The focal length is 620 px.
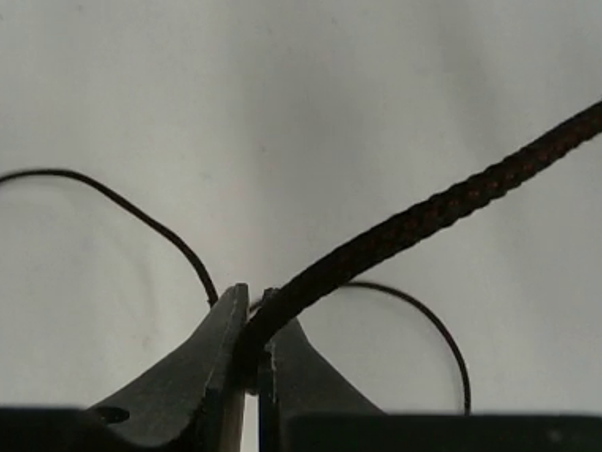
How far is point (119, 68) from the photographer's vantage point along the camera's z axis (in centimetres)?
39.5

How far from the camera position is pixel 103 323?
0.348 meters

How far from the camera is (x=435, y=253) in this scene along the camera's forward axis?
428mm

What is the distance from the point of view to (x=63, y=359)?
335 mm

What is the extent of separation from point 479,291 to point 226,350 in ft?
1.161

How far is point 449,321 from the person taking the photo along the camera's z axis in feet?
1.363

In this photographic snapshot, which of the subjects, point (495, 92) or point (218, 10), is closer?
point (218, 10)

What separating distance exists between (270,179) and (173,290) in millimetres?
97

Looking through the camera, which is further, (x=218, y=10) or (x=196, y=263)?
(x=218, y=10)

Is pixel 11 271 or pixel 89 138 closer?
pixel 11 271

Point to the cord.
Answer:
(519, 163)

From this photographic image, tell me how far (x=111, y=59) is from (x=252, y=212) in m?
0.134

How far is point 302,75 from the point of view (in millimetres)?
436

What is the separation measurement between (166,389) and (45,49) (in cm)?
35.7

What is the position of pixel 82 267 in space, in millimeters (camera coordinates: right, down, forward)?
(-126, 24, 353)

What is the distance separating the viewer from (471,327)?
420 millimetres

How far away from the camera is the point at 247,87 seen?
41.9 cm

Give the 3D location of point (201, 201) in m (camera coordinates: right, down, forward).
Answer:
(-0.063, -0.015, 0.386)
